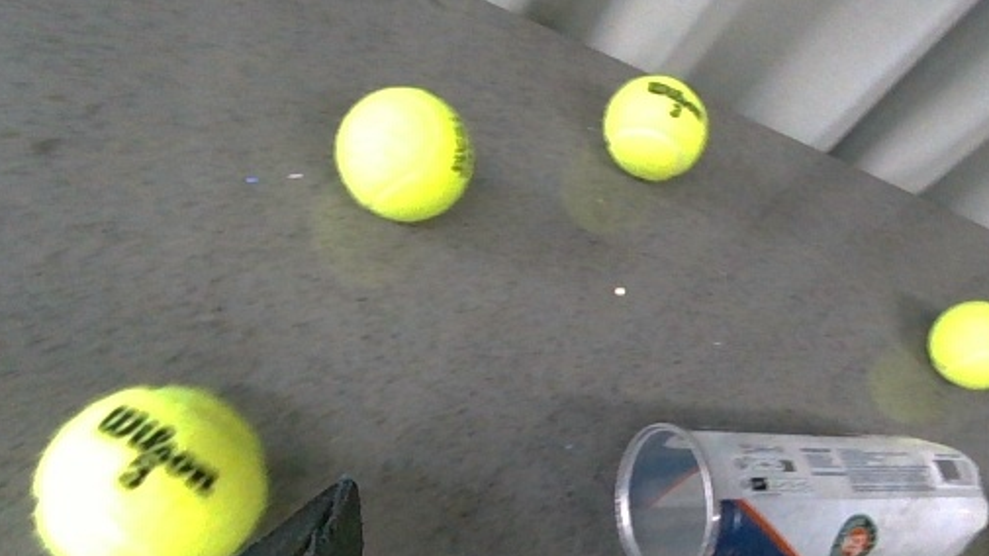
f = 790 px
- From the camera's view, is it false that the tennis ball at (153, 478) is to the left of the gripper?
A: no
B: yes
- A
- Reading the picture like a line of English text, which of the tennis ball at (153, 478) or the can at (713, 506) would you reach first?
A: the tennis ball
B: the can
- A
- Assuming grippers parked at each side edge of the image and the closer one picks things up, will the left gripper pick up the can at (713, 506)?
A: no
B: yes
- A
